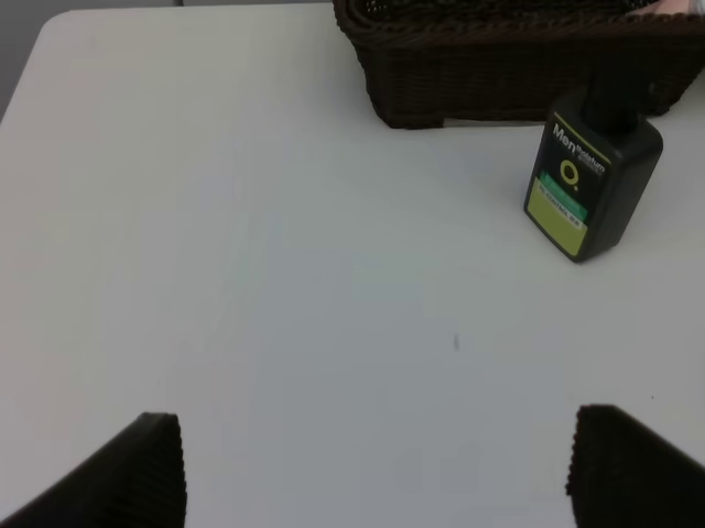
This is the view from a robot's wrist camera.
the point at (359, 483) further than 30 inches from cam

no

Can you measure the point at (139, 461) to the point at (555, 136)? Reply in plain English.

13.6 inches or so.

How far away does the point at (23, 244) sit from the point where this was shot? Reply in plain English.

Depth: 17.7 inches.

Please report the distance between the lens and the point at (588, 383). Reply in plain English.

Looks like 15.1 inches.

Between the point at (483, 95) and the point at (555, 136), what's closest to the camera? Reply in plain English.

the point at (555, 136)

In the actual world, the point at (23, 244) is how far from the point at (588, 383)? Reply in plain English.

Estimated: 14.6 inches.

